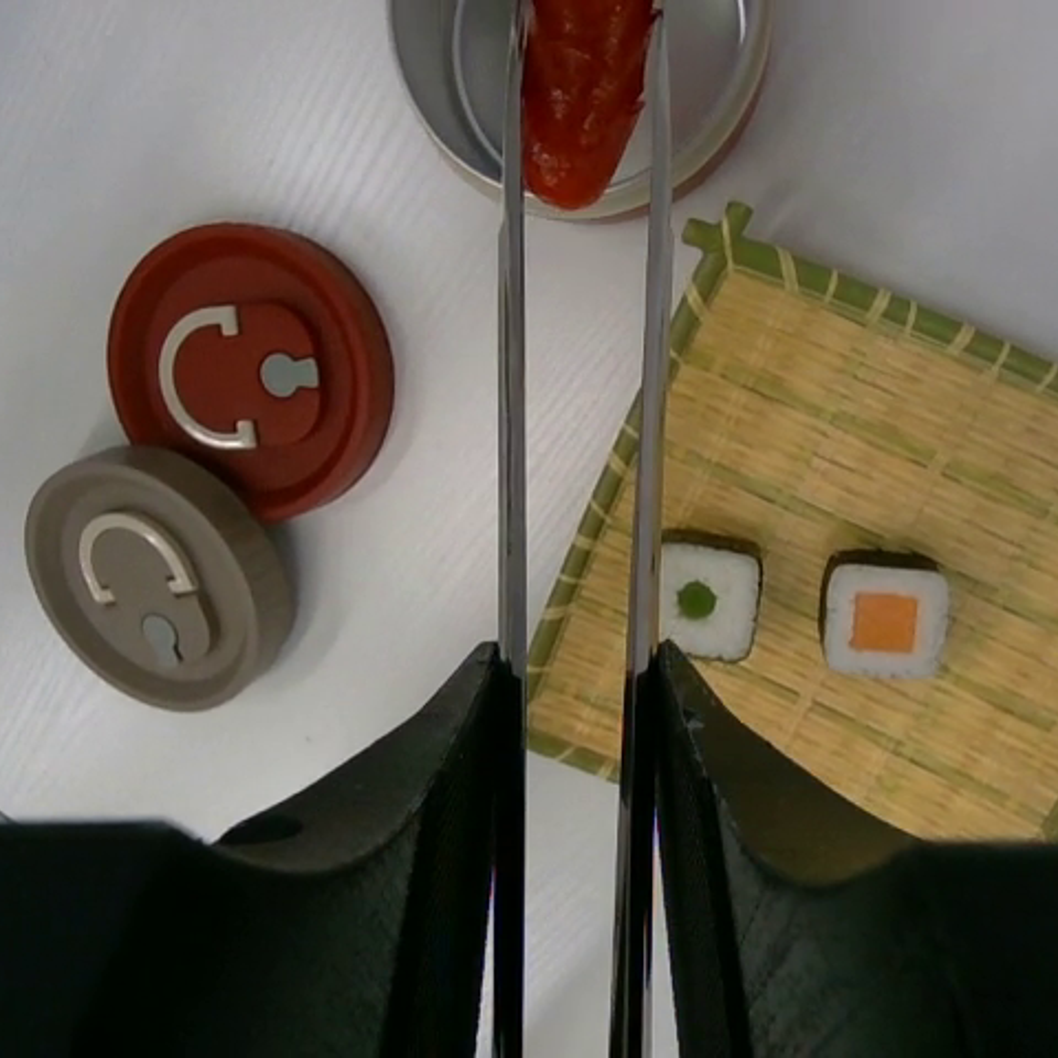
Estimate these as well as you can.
Given the taupe lid at column 162, row 583 and the sausage, the farther one from the lens is the taupe lid.
Straight-line distance, the sausage at column 587, row 45 to the taupe lid at column 162, row 583: 27.1 centimeters.
The red lid at column 250, row 342 is approximately 11.6 centimeters in width.
